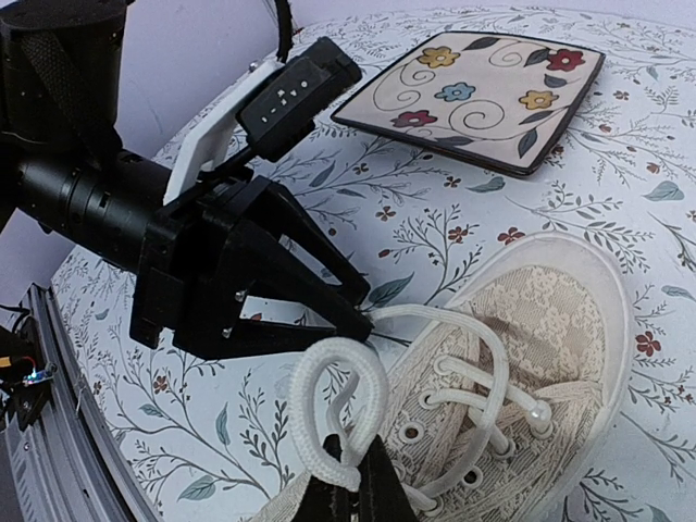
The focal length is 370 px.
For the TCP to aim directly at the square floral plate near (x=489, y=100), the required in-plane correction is 0.122 m to the right and 0.090 m up.
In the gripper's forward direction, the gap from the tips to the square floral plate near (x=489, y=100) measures 0.258 m.
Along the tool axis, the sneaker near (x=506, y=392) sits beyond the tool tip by 0.023 m.
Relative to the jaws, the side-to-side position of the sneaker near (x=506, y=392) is 0.053 m to the right.
